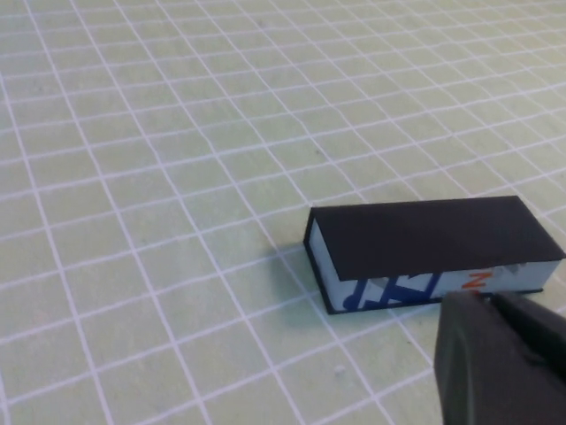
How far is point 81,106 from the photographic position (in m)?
0.488

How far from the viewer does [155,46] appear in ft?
1.903

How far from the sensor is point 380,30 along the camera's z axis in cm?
68.8

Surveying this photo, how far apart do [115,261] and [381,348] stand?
19.1 cm

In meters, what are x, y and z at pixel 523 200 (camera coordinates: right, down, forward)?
(0.220, -0.017, 0.485)

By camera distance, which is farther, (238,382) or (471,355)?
(238,382)

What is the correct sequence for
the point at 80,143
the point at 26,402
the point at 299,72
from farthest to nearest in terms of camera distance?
1. the point at 299,72
2. the point at 80,143
3. the point at 26,402

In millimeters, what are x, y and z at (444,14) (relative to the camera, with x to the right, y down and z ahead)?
(230, -287, 753)

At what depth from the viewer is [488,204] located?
0.415m

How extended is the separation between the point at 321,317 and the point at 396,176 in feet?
0.583

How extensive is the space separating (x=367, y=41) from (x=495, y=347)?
2.063 ft

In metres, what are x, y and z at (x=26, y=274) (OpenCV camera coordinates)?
(-0.167, 0.036, 0.356)

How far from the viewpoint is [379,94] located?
1.906 ft

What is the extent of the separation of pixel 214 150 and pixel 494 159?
27.1 cm

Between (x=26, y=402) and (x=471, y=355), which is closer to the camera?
(x=471, y=355)

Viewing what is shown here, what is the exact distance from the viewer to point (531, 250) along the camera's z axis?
38.6cm

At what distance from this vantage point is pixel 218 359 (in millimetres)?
333

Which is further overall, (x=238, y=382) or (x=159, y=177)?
(x=159, y=177)

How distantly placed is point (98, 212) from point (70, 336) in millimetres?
107

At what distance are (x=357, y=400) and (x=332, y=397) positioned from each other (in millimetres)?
16

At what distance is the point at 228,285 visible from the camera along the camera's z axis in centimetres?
37.4

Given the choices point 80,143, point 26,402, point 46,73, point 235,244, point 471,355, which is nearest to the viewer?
point 471,355

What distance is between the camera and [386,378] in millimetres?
340
